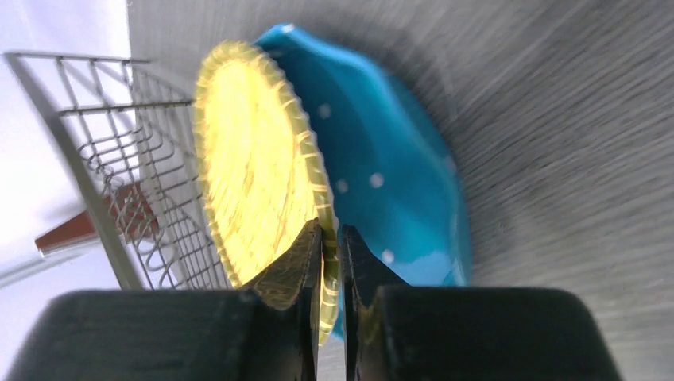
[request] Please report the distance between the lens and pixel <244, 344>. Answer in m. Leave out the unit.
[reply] 0.031
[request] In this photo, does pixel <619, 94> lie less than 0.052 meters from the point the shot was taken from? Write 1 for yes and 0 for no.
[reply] 0
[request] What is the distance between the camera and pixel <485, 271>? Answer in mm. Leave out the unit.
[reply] 151
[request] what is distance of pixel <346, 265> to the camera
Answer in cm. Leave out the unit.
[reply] 9.5
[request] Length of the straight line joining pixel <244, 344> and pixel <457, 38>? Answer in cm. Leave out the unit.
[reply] 12.5
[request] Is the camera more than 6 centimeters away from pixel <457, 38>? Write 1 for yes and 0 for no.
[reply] 1
